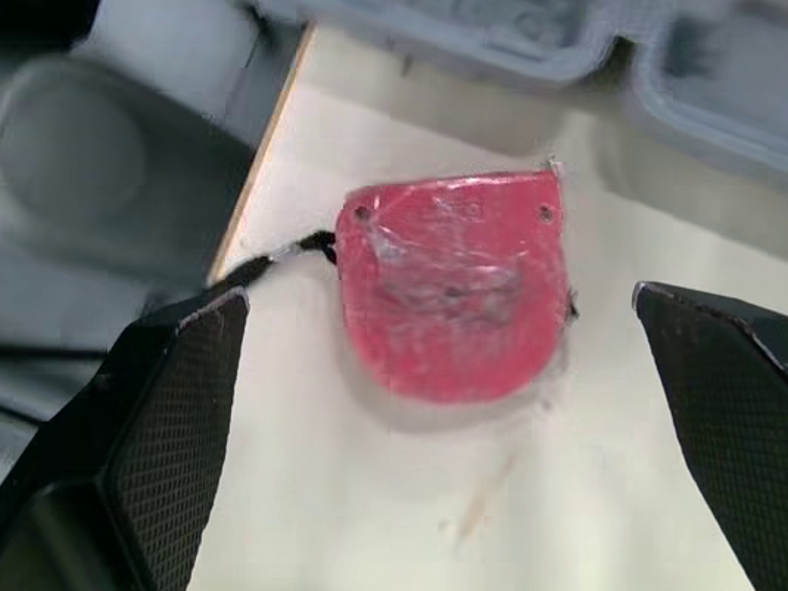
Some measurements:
A grasp on the tape measure requires a jaw opening of about six centimetres.
Seen from the camera, the tape measure lies at a depth of fourteen centimetres.
